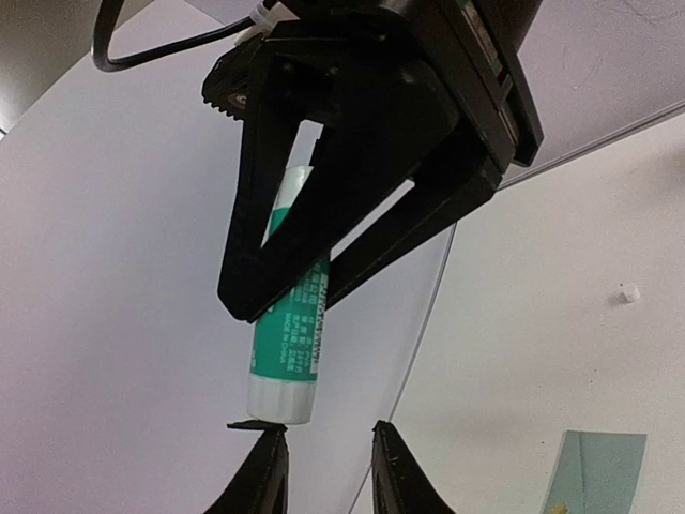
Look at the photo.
Query: Align with the glue stick at pixel (284, 369): left or right? Format: JSON
Result: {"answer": "left"}
Query: My camera shows the glue stick at pixel (284, 369); should I move up or down in this frame to point straight at it? Format: JSON
Result: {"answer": "up"}
Query: Please tell me the depth of the glue stick at pixel (284, 369) as seen from the camera. Measure in inches. Format: JSON
Result: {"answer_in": 4}
